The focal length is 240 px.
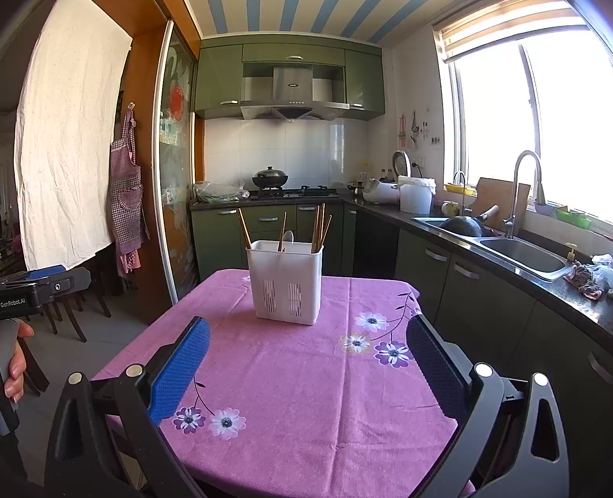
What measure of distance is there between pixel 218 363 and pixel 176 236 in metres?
1.439

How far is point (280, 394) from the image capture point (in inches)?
12.14

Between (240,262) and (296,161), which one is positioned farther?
(296,161)

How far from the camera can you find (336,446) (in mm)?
221

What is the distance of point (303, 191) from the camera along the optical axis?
7.140ft

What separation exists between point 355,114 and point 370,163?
546 mm

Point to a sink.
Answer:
(516, 257)

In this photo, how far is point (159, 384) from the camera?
6.1 centimetres

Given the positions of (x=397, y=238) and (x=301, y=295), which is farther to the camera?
(x=397, y=238)

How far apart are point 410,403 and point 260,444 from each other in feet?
0.704

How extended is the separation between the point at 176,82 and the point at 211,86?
43.1cm

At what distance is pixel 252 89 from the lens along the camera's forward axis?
2.021 m

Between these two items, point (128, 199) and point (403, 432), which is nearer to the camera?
point (403, 432)

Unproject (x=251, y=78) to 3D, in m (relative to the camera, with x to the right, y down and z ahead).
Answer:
(-0.553, -1.733, 1.979)

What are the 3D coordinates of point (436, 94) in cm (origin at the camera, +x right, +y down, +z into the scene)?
(96.5, -115.2, 134.0)

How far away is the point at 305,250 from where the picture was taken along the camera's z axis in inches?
19.08

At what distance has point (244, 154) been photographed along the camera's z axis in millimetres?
2238

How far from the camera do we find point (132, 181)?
1.111 m
